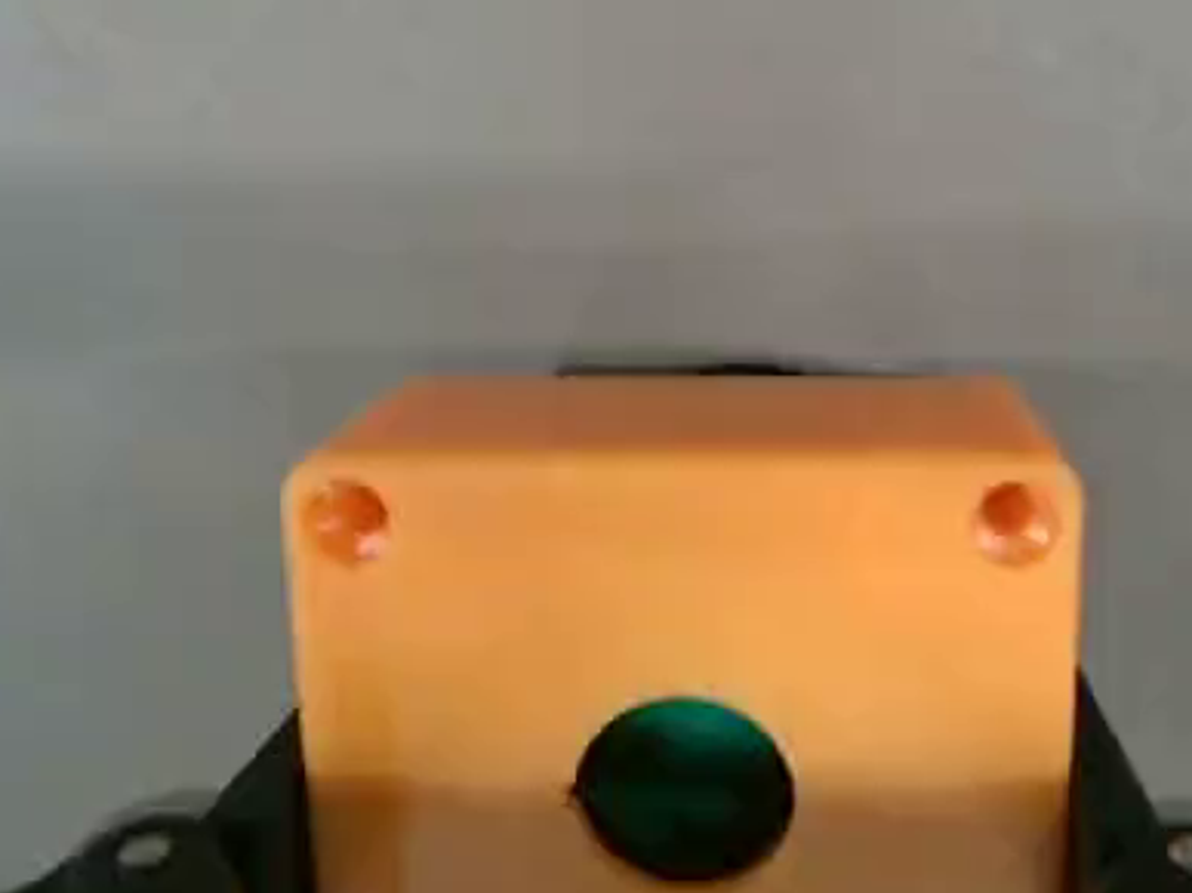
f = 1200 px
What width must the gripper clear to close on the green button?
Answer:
2.3 cm
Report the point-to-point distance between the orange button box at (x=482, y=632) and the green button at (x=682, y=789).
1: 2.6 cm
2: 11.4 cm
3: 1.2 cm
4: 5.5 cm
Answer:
1
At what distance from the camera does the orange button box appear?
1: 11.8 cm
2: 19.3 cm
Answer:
1
